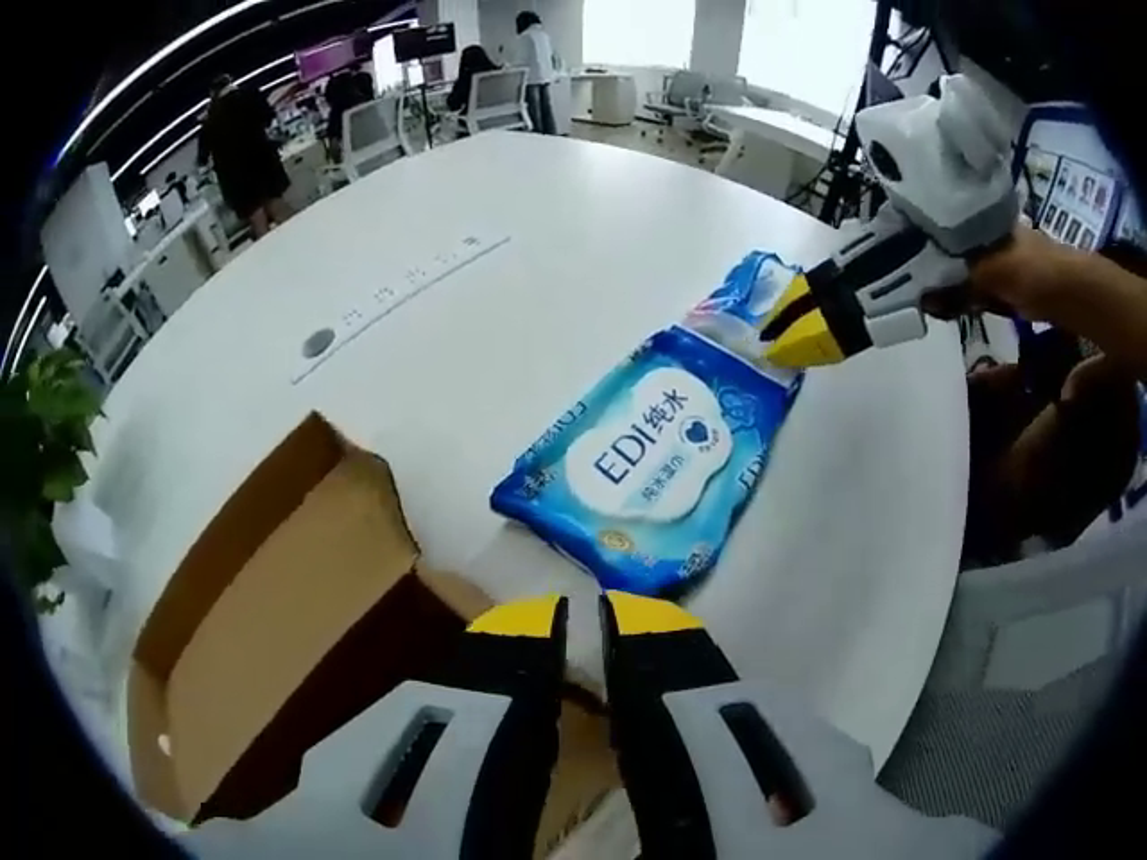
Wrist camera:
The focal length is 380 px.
Suppose the picture is spun 180°: on which side of the soft blue wipes packet at (638, 482) does the white power strip at (328, 339) land, left or right? -> right
If the photo were rotated 90 degrees clockwise, which would be further right: the soft blue wipes packet at (638, 482) or the white power strip at (328, 339)? -> the white power strip
Filling the blank in 'the white power strip at (328, 339) is to the ___ of the soft blue wipes packet at (638, 482)', which word makes it true, right or left? -> left
Would it be incorrect to say the soft blue wipes packet at (638, 482) sits farther from the lens than the white power strip at (328, 339)? -> yes
Treating the image as a 2D array with row 0 at the bottom, is the soft blue wipes packet at (638, 482) in a lower-numbered row than the white power strip at (328, 339)? -> yes
